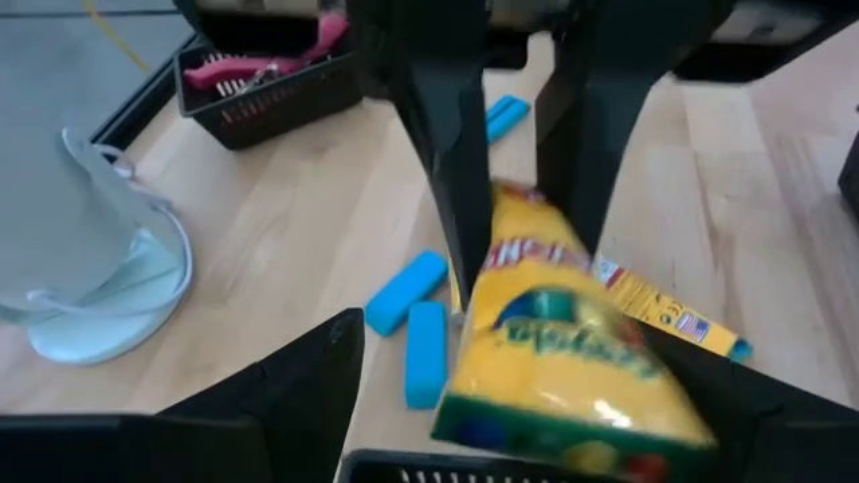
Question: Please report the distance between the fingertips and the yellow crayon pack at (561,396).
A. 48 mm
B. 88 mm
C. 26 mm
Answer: A

